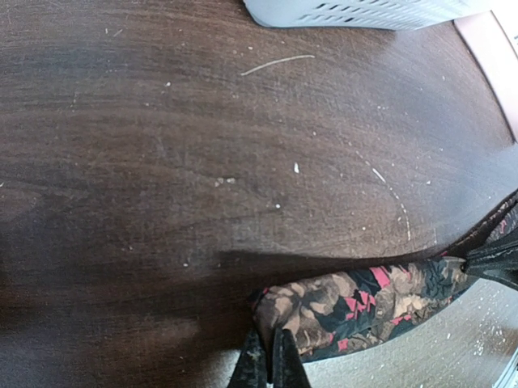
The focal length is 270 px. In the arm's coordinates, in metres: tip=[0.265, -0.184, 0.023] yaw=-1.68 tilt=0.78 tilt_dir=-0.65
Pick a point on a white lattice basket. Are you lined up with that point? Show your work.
White lattice basket: pixel (376, 14)
Where the gripper would land if lowered straight down: (269, 340)
Gap right in the picture ≈ 0.065 m
Gap up in the picture ≈ 0.177 m
Picture right, in the arm's axes = (cos(yaw), sin(yaw)) = (cos(-1.68), sin(-1.68)) = (-0.109, -0.994)
Picture up, in the arm's axes = (-sin(yaw), cos(yaw)) = (0.994, -0.109)
Move = gap right * picture right + gap up * picture up = 0.065 * (-0.109, -0.994) + 0.177 * (0.994, -0.109) = (0.169, -0.084) m
New position = tip + move = (0.265, -0.184) + (0.169, -0.084) = (0.434, -0.268) m
Distance to move = sqrt(0.169^2 + (-0.084)^2) = 0.189 m
Lined up (within 0.02 m)? 0.189 >= 0.02, so no
